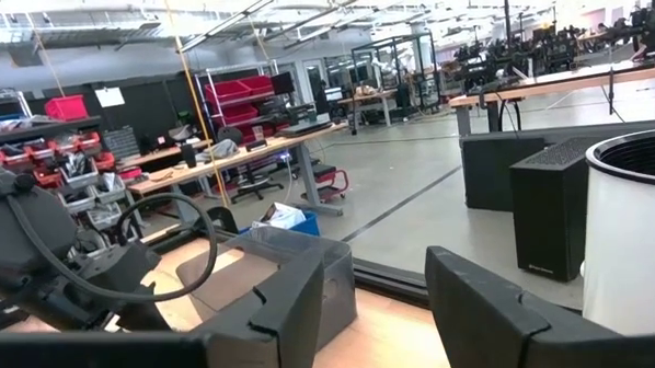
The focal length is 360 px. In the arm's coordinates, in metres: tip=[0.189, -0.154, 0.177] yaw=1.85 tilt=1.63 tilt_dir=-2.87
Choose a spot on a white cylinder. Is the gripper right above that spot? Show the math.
White cylinder: at (635, 275)
Spot straight below the gripper: below the image
Gap right in the image ≈ 0.093 m
Gap up in the image ≈ 0.016 m
Image right, in the arm's axes = (cos(yaw), sin(yaw)) = (cos(1.85), sin(1.85)) = (-0.276, 0.961)
Image up, in the arm's axes = (-sin(yaw), cos(yaw)) = (-0.961, -0.276)
Move = gap right * image right + gap up * image up = 0.093 * (-0.276, 0.961) + 0.016 * (-0.961, -0.276) = (-0.041, 0.085) m
Goal = tip + move = (0.189, -0.154) + (-0.041, 0.085) = (0.148, -0.069) m
Length of the move = sqrt((-0.041)^2 + 0.085^2) = 0.094 m
Lined up (within 0.02 m)? 0.094 >= 0.02, so no
